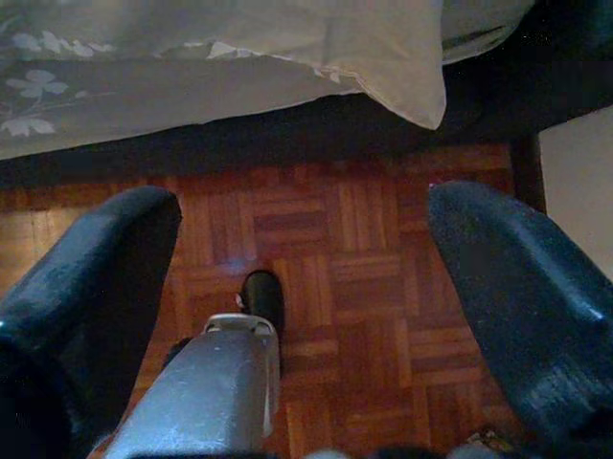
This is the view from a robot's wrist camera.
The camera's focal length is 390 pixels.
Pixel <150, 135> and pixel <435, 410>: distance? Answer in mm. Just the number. 641
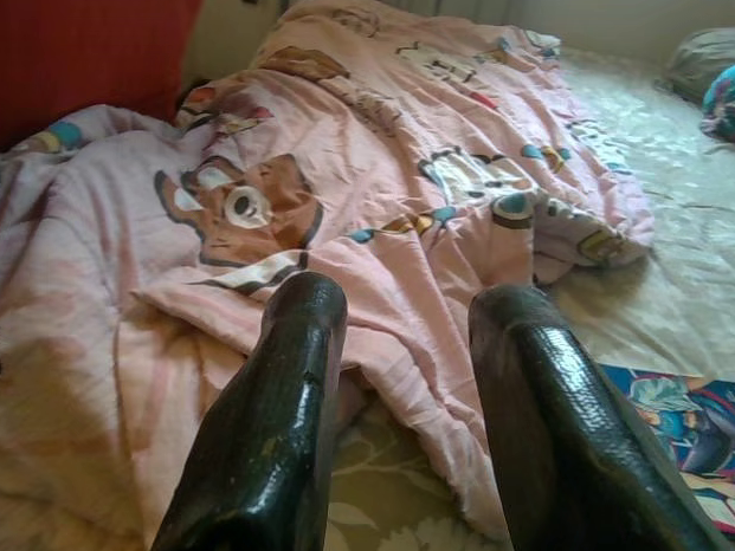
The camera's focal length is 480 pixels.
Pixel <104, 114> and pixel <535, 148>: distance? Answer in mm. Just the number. 606
